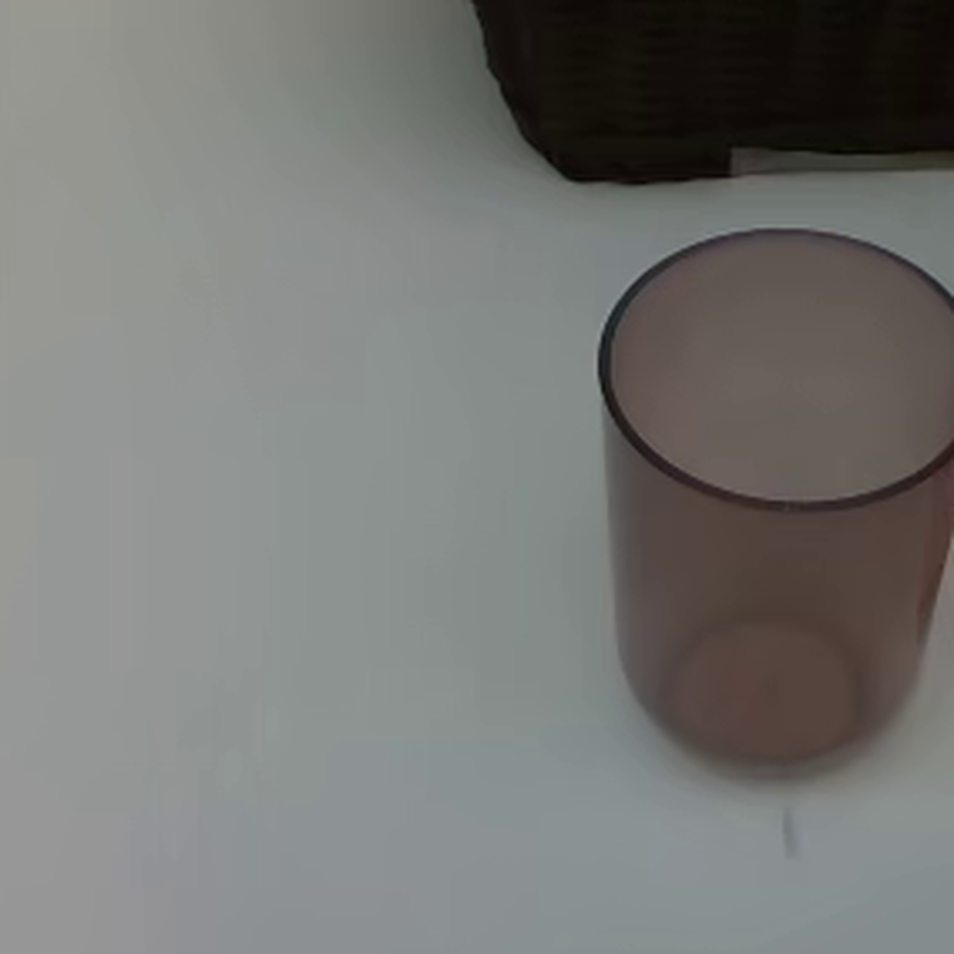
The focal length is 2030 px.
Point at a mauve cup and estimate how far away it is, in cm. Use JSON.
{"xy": [791, 374], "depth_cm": 37.6}
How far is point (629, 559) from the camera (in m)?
0.381
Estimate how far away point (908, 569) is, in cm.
36.9
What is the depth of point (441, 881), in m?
0.403
